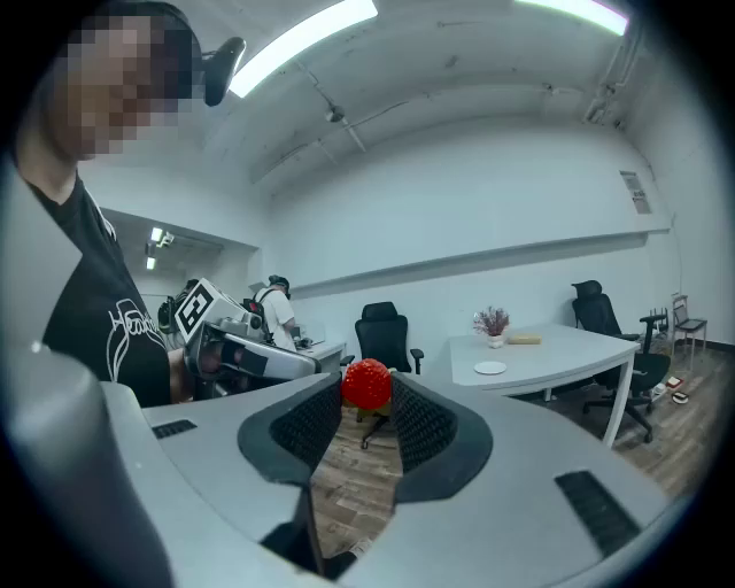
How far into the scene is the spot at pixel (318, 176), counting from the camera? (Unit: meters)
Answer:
About 2.135 m
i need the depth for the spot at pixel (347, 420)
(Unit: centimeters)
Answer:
About 150.6 cm
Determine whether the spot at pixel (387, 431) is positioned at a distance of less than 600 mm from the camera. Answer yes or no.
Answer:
No
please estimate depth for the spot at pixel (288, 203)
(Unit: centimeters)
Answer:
About 235.3 cm
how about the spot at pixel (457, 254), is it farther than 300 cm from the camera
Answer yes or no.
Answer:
No
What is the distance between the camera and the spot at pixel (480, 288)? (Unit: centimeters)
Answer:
About 143.7 cm
